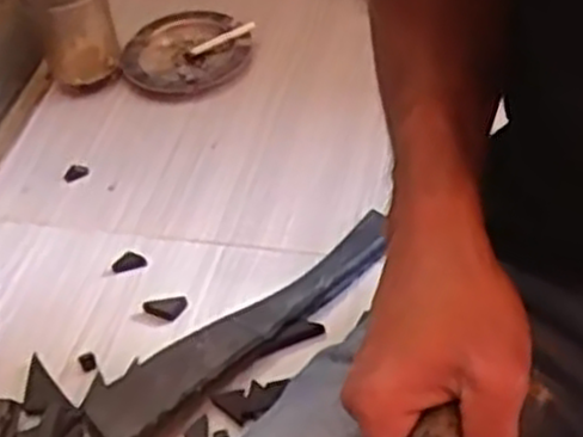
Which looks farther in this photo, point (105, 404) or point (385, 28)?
point (105, 404)

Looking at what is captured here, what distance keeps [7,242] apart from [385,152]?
297 millimetres

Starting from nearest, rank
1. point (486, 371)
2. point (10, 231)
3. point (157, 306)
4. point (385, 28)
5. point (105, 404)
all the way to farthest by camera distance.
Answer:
point (486, 371) → point (385, 28) → point (105, 404) → point (157, 306) → point (10, 231)

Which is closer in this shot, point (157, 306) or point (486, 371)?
point (486, 371)

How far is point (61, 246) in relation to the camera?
68.9cm

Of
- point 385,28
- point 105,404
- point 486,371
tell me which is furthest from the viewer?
point 105,404

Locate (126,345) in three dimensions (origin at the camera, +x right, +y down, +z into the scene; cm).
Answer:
(-11.2, 8.6, 61.8)

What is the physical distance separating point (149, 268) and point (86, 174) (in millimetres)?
120

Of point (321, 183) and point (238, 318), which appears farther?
point (321, 183)

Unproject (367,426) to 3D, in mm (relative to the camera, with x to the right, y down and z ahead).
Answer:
(29, 79, 341)

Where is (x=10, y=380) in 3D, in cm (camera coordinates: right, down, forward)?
(-18.4, 10.6, 60.6)

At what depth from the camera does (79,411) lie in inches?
22.62

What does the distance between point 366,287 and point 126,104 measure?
0.296 m

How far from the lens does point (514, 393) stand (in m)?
0.334

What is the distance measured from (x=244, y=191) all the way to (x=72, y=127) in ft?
0.577

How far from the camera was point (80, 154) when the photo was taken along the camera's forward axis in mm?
754

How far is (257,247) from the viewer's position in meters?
0.671

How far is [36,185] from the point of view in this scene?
0.739m

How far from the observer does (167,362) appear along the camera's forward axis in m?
0.584

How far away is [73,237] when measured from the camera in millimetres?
696

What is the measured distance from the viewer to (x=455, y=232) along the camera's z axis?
14.08 inches

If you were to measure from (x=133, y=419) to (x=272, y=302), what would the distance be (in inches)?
4.77

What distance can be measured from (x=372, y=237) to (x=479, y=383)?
0.316 metres
